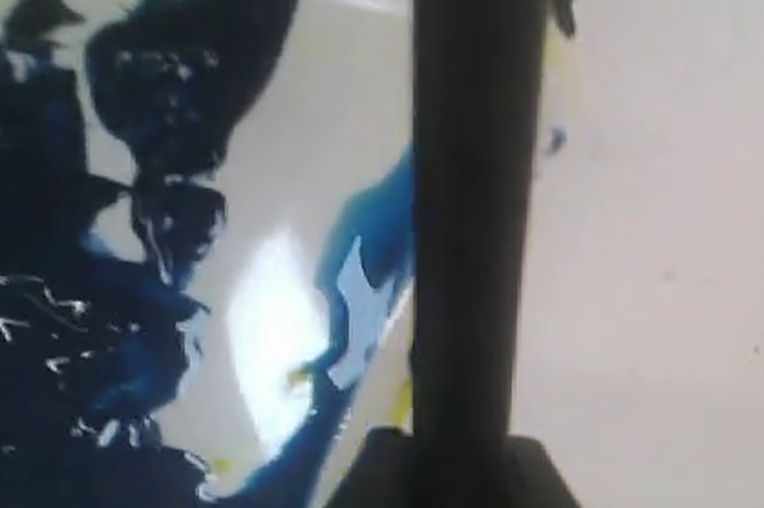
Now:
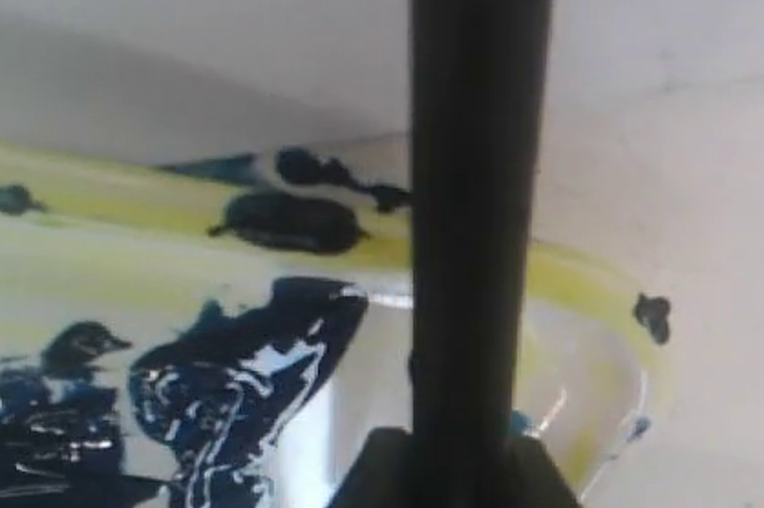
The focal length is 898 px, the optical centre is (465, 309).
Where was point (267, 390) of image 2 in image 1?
[215, 87]
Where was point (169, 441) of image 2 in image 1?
[127, 138]
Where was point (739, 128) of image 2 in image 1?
out of view
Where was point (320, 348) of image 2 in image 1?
[260, 42]
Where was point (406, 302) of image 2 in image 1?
out of view
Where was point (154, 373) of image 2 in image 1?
[108, 56]
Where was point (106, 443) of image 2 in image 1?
[69, 134]
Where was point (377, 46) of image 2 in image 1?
out of view
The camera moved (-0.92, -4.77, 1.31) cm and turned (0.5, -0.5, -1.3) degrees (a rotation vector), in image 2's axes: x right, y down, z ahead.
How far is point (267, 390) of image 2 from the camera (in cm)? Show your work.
In image 1: (215, 87)
Lens distortion: small
Without the rotation = (215, 87) rotated by (-0.5, 0.5, 1.3) degrees = (229, 90)
Parallax in y = 90 - 390 = -300 px
Pixels from centre = 90 - 309 = -219 px
Depth = (focal length × move down - pixels from centre × move ahead) / parallax = (898 × (-4.77) - (-219) × 1.31) / (-300) = (-4283.46 - (-286.89)) / (-300) = -3996.57 / (-300) = 13.3 cm
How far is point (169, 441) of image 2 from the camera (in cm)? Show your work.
In image 1: (127, 138)
Lens distortion: small
Without the rotation = (127, 138) rotated by (-0.5, 0.5, 1.3) degrees = (140, 139)
Parallax in y = 139 - 441 = -302 px
Pixels from centre = 139 - 309 = -170 px
Depth = (focal length × move down - pixels from centre × move ahead) / parallax = (898 × (-4.77) - (-170) × 1.31) / (-302) = (-4283.46 - (-222.7)) / (-302) = -4060.76 / (-302) = 13.4 cm
